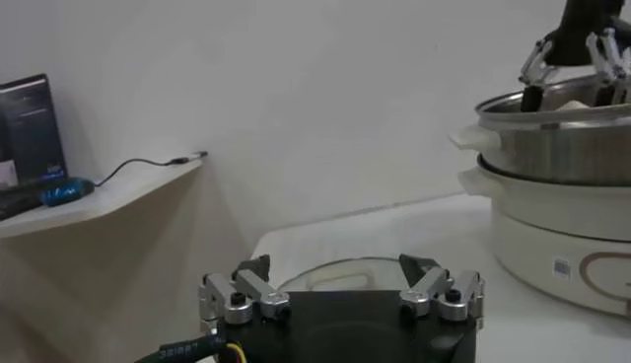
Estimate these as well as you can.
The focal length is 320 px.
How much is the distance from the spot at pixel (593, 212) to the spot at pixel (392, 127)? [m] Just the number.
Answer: 0.446
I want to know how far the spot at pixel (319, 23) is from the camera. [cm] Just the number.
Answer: 66.6
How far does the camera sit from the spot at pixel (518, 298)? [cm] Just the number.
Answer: 38.5
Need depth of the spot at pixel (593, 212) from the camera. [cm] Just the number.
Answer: 30.4
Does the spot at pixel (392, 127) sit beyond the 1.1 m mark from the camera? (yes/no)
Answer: no
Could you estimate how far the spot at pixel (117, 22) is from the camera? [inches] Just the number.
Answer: 27.3
